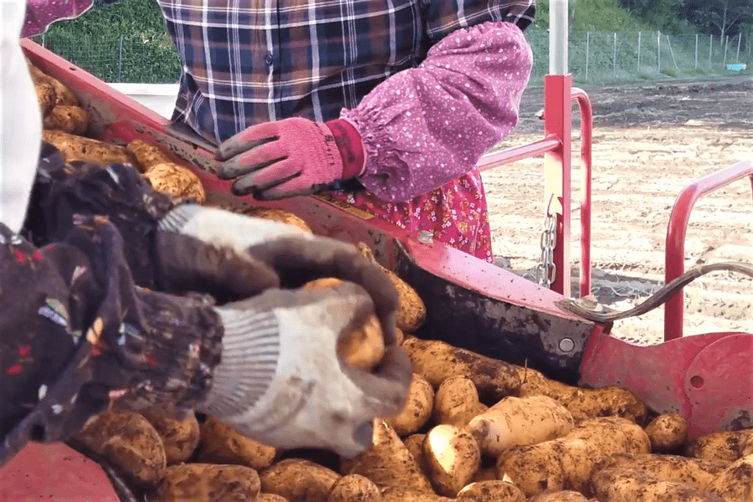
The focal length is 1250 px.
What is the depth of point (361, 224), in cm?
167.2
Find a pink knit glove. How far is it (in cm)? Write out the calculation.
Position in the image: (290, 158)
Opposite edges: (222, 166), (362, 148)
Span in pixels = sqrt((362 - 222)^2 + (166 - 148)^2) = 141 px
Actual span ≈ 17.3 cm
Distance = focal length * actual span / span in pixels = 1250 * 17.3 / 141 = 153.4 cm
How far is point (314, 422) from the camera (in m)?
0.994
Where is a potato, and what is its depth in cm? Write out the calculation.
Position in the image: (666, 468)
Opposite edges: (603, 459), (718, 474)
Span in pixels = sqrt((718 - 603)^2 + (474 - 459)^2) = 116 px
Actual span ≈ 13.0 cm
Distance = focal length * actual span / span in pixels = 1250 * 13.0 / 116 = 140.1 cm
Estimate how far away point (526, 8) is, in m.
1.655
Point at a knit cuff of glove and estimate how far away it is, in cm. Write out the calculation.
Position in the image: (243, 362)
Opposite edges: (226, 417), (259, 313)
Span in pixels = sqrt((259 - 226)^2 + (417 - 313)^2) = 109 px
Actual span ≈ 8.7 cm
Distance = focal length * actual span / span in pixels = 1250 * 8.7 / 109 = 99.8 cm
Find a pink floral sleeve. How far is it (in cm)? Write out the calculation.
Position in the image: (443, 110)
Opposite edges: (364, 184), (523, 37)
Span in pixels = sqrt((523 - 364)^2 + (184 - 37)^2) = 217 px
Actual span ≈ 28.3 cm
Distance = focal length * actual span / span in pixels = 1250 * 28.3 / 217 = 163.0 cm
